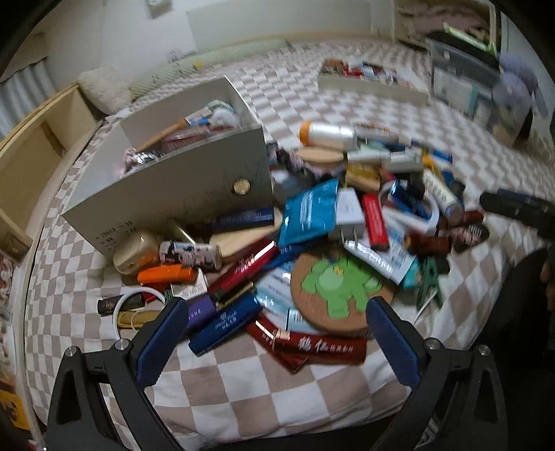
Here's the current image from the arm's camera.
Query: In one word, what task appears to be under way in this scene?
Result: Sorting
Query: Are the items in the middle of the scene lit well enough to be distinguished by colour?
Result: Yes, the lighting is bright enough for the different colours of the items to be distinguished.
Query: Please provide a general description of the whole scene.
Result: A large pile of small, colourful objects lies on a surface covered with a patterned cloth. An open, pale box containing more objects stands behind the pile on the left. Dark gripper fingers extend into the view from the bottom edge.
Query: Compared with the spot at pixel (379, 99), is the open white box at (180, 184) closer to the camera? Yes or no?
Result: yes
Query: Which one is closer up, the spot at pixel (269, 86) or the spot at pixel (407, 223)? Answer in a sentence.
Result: The spot at pixel (407, 223) is the nearer one.
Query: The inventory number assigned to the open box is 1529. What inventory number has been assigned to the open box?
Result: The inventory number assigned to the open box is 1529.
